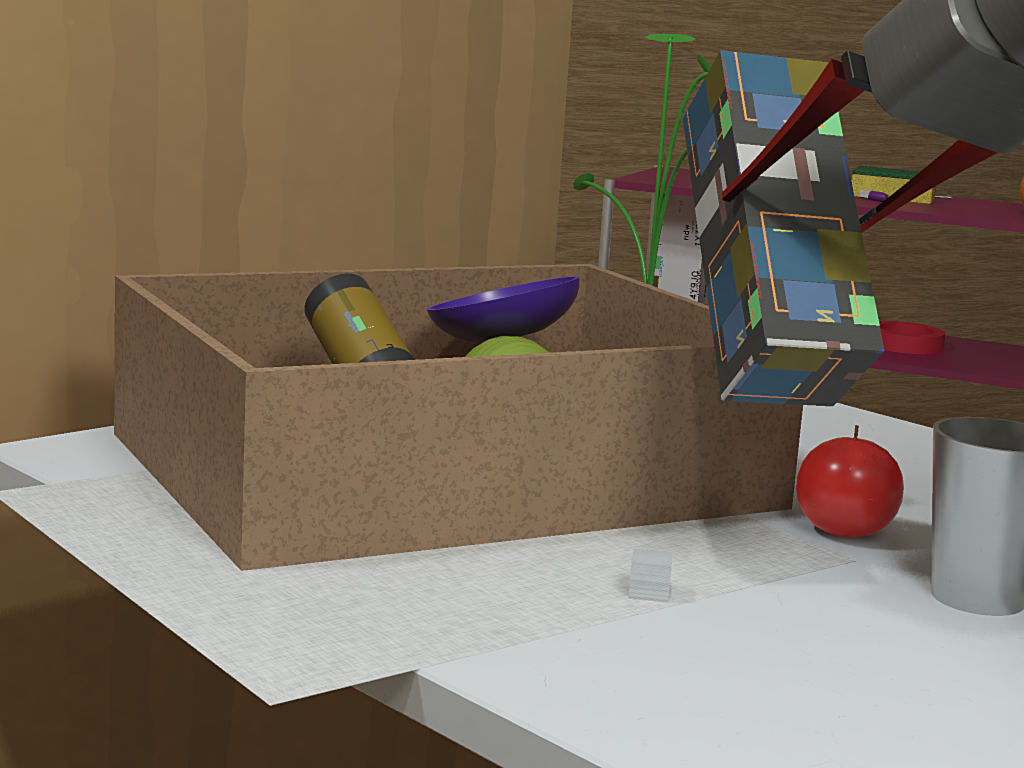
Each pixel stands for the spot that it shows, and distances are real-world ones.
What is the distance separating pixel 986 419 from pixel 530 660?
1.113 ft

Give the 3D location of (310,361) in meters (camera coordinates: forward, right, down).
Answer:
(1.258, -0.156, -0.017)

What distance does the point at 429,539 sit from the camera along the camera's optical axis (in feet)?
3.30

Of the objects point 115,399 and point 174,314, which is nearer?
point 174,314

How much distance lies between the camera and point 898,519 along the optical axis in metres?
1.13

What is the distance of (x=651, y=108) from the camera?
3.95 m

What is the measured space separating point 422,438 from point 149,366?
0.23m

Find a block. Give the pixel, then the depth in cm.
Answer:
[650,575], 94.3 cm

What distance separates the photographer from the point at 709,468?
3.585 ft

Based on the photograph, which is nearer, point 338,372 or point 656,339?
point 338,372

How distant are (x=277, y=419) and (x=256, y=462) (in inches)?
1.09

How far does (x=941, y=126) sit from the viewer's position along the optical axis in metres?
0.82

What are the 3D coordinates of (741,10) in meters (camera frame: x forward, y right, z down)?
(3.988, 0.564, -0.918)

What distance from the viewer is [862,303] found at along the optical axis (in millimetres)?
893

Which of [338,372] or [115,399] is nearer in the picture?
[338,372]

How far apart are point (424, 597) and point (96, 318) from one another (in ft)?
1.71

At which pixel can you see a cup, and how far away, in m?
(978, 515), 0.941 m

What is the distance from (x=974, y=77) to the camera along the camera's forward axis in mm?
785

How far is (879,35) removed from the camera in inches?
32.04
